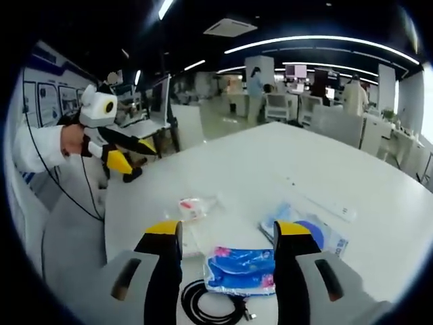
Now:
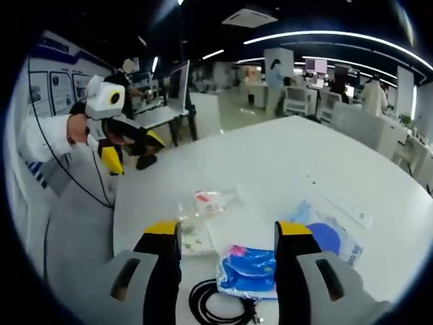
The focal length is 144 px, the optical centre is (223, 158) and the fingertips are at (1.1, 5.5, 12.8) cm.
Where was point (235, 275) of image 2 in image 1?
[221, 274]
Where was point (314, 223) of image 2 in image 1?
[295, 221]
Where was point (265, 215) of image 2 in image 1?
[247, 218]
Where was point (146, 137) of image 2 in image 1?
[138, 145]
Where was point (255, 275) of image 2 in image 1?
[240, 273]
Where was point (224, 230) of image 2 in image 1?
[208, 234]
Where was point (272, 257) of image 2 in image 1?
[256, 256]
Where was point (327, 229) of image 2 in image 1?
[309, 226]
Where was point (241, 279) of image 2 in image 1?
[228, 277]
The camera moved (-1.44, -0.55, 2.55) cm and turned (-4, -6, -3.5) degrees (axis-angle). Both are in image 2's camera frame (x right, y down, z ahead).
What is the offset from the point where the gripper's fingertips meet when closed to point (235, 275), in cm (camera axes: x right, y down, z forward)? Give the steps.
Same point in image 1: (221, 274)
Lens distortion: too large to triangulate
Depth ≈ 18.1 cm
Right of the camera ≈ 1.9 cm
Down from the camera ≈ 19.7 cm
From the fingertips = (right, down, depth) − fingertips = (1.9, 19.7, 18.1) − (1.1, 5.5, 12.8) = (0.8, 14.2, 5.3) cm
Between the fingers? no
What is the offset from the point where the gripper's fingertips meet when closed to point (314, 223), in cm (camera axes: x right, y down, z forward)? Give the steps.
Same point in image 1: (295, 221)
Lens distortion: too large to triangulate
Depth ≈ 25.6 cm
Right of the camera ≈ 20.6 cm
Down from the camera ≈ 14.9 cm
From the fingertips = (right, down, depth) − fingertips = (20.6, 14.9, 25.6) − (1.1, 5.5, 12.8) = (19.5, 9.4, 12.8) cm
Between the fingers? no
